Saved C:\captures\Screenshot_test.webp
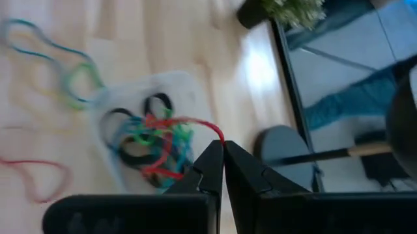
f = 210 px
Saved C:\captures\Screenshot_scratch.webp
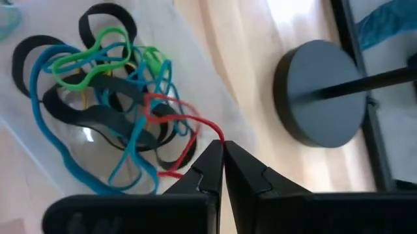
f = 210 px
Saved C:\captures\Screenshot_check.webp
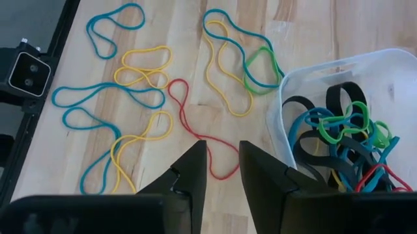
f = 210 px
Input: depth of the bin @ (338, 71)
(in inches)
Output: 11.1
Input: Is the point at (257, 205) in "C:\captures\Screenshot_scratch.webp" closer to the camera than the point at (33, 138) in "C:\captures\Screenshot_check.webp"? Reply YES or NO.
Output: YES
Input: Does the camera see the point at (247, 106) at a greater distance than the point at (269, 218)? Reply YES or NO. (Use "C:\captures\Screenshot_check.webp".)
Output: YES
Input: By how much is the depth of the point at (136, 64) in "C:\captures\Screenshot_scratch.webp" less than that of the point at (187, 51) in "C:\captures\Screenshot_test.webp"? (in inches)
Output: 8.5
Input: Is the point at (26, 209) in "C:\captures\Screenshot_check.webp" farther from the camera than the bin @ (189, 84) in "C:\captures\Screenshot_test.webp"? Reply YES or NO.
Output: NO
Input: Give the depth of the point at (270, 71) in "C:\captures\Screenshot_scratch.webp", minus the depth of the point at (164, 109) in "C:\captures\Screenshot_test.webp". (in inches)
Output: -2.0
